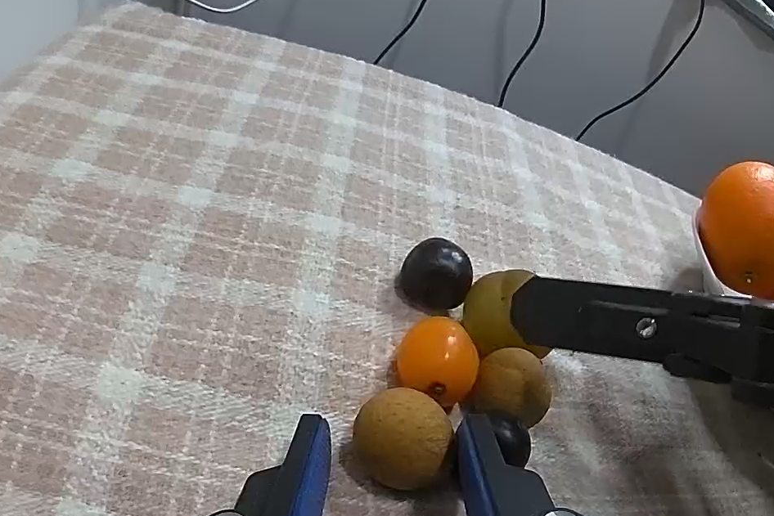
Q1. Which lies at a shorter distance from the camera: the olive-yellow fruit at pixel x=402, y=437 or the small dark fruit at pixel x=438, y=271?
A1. the olive-yellow fruit

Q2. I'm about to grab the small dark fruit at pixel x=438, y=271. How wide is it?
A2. Maybe 2.4 cm.

